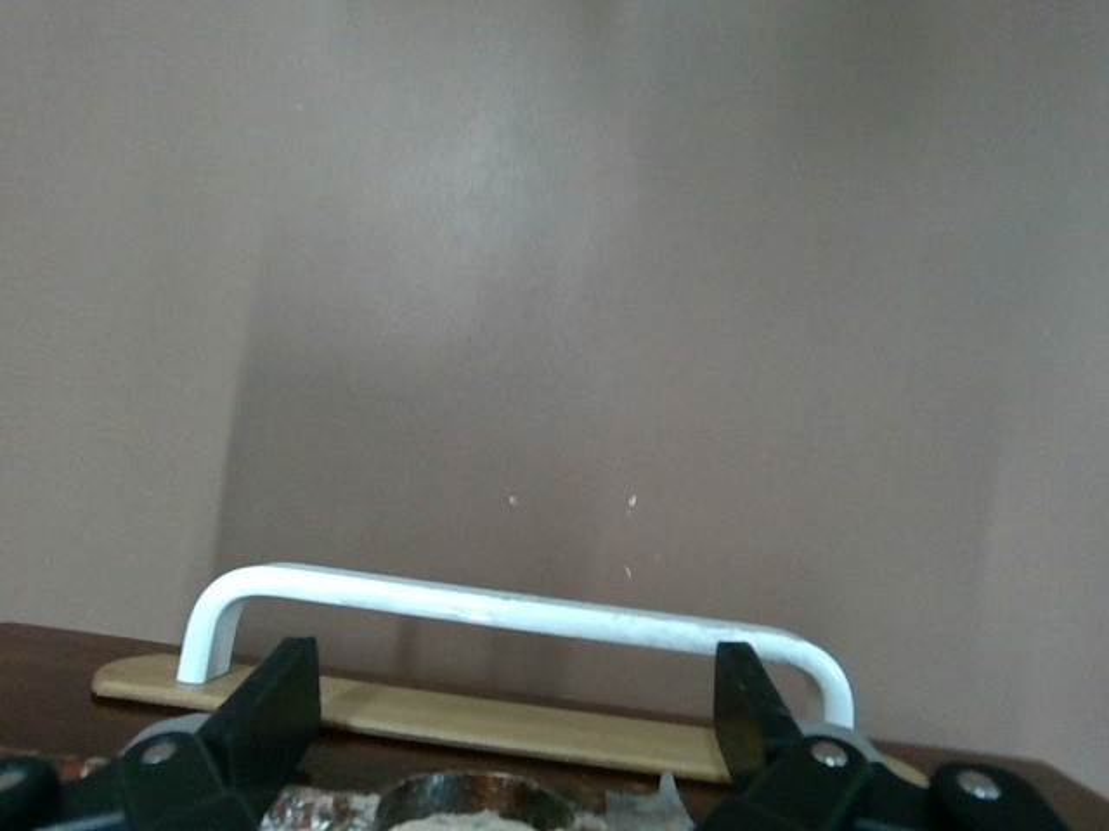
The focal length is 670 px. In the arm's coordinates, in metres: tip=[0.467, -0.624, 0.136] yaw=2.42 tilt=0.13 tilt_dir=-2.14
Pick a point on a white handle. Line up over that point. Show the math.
White handle: pixel (314, 584)
Where the gripper would land: (544, 572)
Offset right in the picture ≈ -0.050 m
Offset up in the picture ≈ 0.024 m
Picture right, in the arm's axes = (cos(yaw), sin(yaw)) = (cos(2.42), sin(2.42)) = (-0.751, 0.661)
Picture up, in the arm's axes = (-sin(yaw), cos(yaw)) = (-0.661, -0.751)
Move = offset right · picture right + offset up · picture up = -0.050 · (-0.751, 0.661) + 0.024 · (-0.661, -0.751) = (0.022, -0.051) m
New position = tip + move = (0.467, -0.624) + (0.022, -0.051) = (0.489, -0.675) m
Distance to move = √(0.022² + (-0.051)²) = 0.056 m
Lined up to begin with (within 0.02 m)? 0.056 ≥ 0.02, so no
